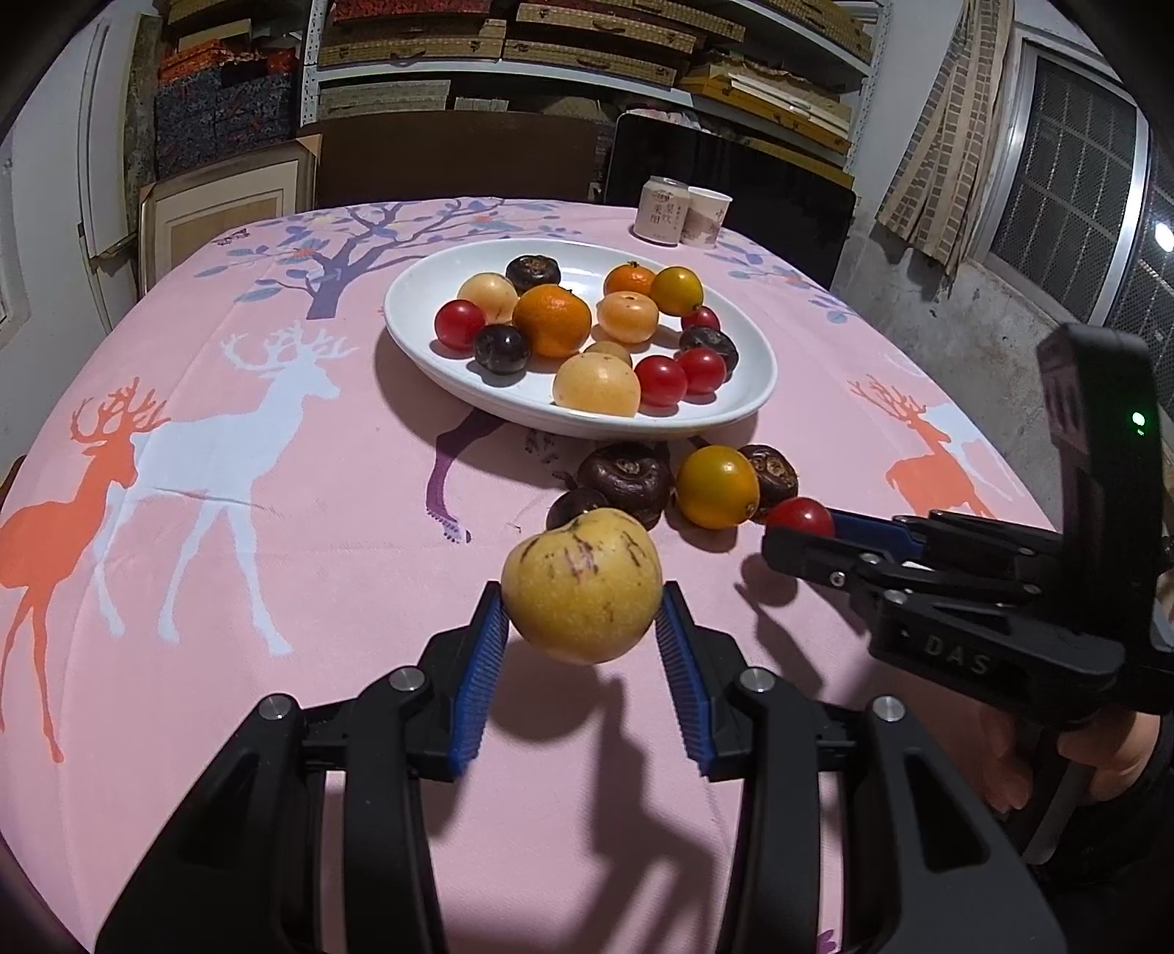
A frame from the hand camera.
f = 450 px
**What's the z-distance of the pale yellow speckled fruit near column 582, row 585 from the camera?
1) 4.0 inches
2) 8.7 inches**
1

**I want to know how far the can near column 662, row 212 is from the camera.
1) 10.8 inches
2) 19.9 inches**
2

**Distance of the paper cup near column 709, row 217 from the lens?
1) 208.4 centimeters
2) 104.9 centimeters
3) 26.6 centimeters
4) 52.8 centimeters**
4

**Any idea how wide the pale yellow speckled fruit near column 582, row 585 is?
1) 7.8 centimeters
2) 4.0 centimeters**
2

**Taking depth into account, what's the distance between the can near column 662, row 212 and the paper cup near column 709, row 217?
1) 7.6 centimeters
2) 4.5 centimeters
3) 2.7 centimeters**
1

